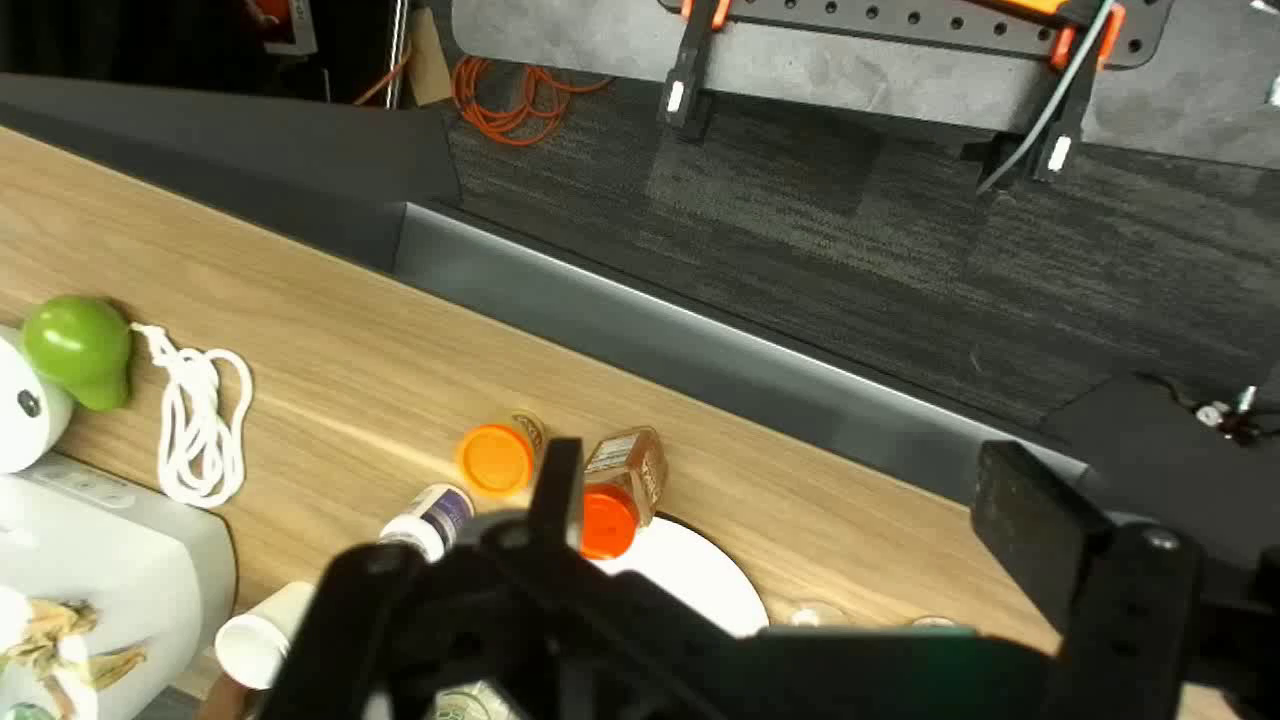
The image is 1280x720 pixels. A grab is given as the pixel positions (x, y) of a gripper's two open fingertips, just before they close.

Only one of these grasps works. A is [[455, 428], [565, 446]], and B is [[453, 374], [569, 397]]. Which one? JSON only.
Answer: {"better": "A", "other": "misses"}

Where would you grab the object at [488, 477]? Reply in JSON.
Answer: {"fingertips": [[473, 410], [548, 480]]}

